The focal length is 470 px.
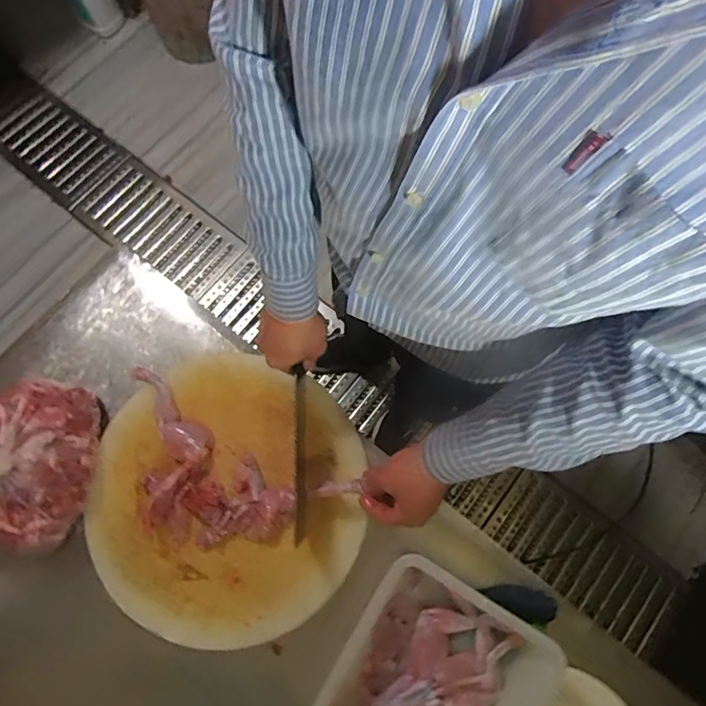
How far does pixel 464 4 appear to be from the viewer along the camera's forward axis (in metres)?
0.202

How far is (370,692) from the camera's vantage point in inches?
23.96

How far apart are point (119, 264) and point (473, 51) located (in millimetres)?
682

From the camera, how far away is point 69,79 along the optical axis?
166.4cm

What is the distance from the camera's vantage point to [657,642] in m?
1.324

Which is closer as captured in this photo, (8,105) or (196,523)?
(196,523)

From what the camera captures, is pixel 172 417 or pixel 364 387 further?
pixel 364 387

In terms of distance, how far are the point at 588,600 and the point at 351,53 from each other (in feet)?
5.119

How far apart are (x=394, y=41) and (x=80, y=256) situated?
1.611 meters

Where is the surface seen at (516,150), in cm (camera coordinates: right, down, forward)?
(8.6, -10.6, 24.6)

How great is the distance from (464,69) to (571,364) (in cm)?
28.8

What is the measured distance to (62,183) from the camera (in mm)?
1584

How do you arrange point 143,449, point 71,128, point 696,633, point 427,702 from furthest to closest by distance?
1. point 71,128
2. point 696,633
3. point 143,449
4. point 427,702

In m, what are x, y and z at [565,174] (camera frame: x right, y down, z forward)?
(0.106, -0.089, 0.234)

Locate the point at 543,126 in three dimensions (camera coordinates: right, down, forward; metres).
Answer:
(0.092, -0.110, 0.227)

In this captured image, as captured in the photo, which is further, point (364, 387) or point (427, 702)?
point (364, 387)

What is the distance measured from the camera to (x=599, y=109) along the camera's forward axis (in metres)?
0.205

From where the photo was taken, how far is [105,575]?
60.0 centimetres

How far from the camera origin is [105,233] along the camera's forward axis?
1.569m

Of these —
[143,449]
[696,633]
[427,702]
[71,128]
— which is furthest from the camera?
[71,128]

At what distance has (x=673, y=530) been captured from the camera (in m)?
1.424

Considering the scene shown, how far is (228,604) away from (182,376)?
1.031 ft

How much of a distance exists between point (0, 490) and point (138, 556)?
0.603 feet
